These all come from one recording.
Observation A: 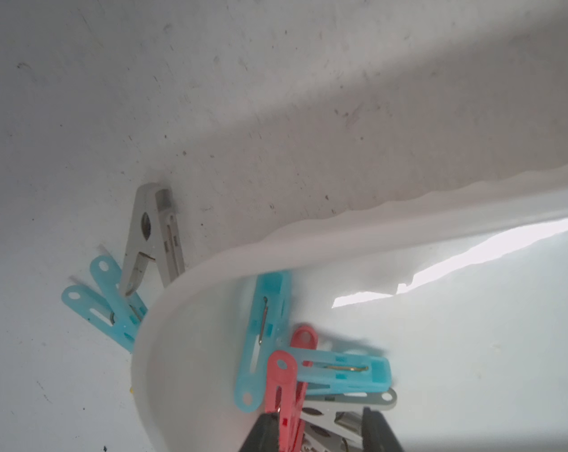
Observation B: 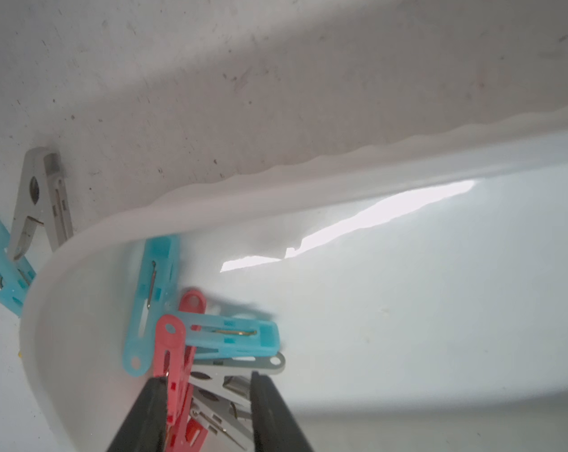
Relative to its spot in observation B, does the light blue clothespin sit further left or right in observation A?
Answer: Right.
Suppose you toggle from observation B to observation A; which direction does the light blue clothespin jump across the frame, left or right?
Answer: Right.
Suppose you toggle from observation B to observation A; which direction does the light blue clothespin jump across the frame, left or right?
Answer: Right.
